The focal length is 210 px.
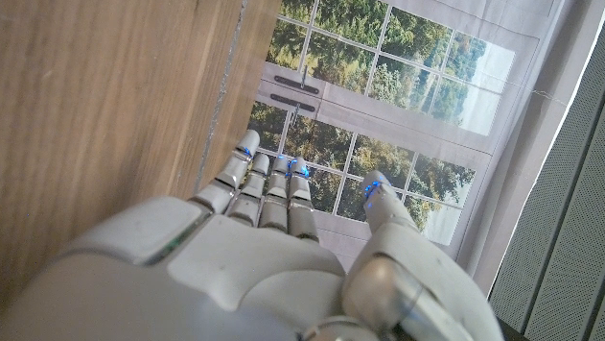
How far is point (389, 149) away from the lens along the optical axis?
625mm

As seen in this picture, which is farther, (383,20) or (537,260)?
(537,260)

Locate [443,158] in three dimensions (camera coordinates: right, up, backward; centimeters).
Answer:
(42.1, 3.4, -63.7)

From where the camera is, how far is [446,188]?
2.122 feet

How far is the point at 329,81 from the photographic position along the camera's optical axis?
0.60 meters

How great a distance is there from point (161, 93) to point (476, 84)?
778mm

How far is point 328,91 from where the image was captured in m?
0.60

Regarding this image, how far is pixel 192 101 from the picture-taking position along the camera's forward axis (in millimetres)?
249

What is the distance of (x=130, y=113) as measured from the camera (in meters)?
0.16

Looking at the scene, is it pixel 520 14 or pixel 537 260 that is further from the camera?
pixel 537 260

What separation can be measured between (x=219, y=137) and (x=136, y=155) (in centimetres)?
20.1

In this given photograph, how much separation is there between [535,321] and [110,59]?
169.2 centimetres

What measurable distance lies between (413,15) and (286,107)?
419 millimetres

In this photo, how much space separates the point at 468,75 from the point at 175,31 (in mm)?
740

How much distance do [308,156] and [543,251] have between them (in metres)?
1.32

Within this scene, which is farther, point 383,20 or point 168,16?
point 383,20

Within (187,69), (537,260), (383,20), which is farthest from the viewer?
(537,260)

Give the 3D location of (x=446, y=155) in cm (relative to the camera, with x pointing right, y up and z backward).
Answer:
(42.9, 4.2, -63.7)

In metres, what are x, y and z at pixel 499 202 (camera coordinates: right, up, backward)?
(0.597, -0.089, -0.642)

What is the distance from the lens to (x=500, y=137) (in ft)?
2.10

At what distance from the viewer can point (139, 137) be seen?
17.8 cm

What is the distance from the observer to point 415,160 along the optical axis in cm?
63.3

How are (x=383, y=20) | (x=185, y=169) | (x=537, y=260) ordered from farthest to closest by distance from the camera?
(x=537, y=260)
(x=383, y=20)
(x=185, y=169)
